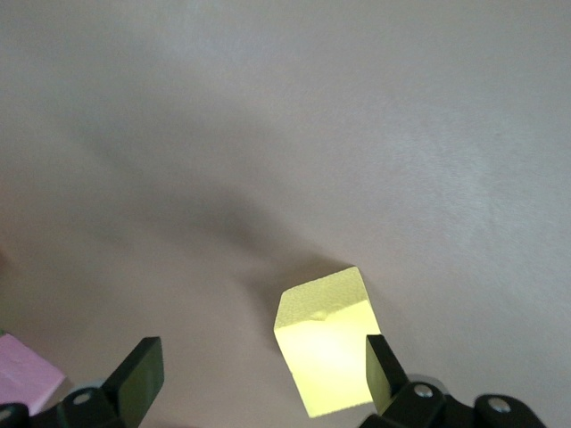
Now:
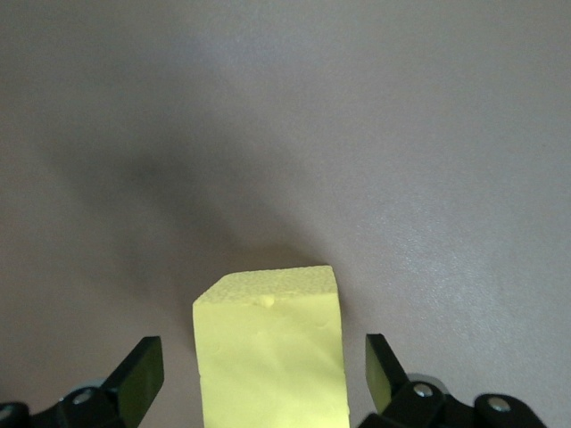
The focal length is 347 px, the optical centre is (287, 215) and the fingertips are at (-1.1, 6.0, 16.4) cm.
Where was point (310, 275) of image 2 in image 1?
[345, 282]
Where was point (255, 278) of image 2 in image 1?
[306, 293]
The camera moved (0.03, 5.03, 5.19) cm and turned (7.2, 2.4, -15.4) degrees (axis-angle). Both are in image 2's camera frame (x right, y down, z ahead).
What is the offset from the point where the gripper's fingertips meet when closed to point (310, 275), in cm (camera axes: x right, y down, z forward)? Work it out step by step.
Same point in image 1: (345, 282)
Lens distortion: small
With the camera's turn undone = (345, 282) rotated by (-7.2, -2.4, 15.4) degrees = (306, 339)
Shift in y = 339 − 275 = 64 px
Pixels from centre = 339 − 215 = 124 px
Depth = (focal length × move down − pixels from centre × move ahead) / shift = (347 × 5.03 − 124 × 5.19) / 64 = (1745.41 − 643.56) / 64 = 1101.85 / 64 = 17.2 cm
Right of the camera = (x − centre x) × depth / focal length = (310 − 287) × 17.2 / 347 = 1.1 cm
Down from the camera = (y − centre y) × depth / focal length = (275 − 215) × 17.2 / 347 = 3.0 cm
From the fingertips = (right, down, depth) − fingertips = (1.1, 3.0, 17.2) − (-1.1, 6.0, 16.4) = (2.2, -3.0, 0.8) cm
Would the fingertips close on that exact spot? no
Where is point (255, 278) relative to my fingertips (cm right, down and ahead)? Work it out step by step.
Same point in image 1: (306, 293)
Lens distortion: small
With the camera's turn undone = (306, 293) rotated by (-7.2, -2.4, 15.4) degrees = (264, 340)
Shift in y = 340 − 278 = 62 px
Pixels from centre = 340 − 215 = 125 px
Depth = (focal length × move down − pixels from centre × move ahead) / shift = (347 × 5.03 − 125 × 5.19) / 62 = (1745.41 − 648.75) / 62 = 1096.66 / 62 = 17.7 cm
Right of the camera = (x − centre x) × depth / focal length = (255 − 287) × 17.7 / 347 = -1.6 cm
Down from the camera = (y − centre y) × depth / focal length = (278 − 215) × 17.7 / 347 = 3.2 cm
From the fingertips = (right, down, depth) − fingertips = (-1.6, 3.2, 17.7) − (-1.1, 6.0, 16.4) = (-0.5, -2.8, 1.3) cm
Would the fingertips close on that exact spot? no
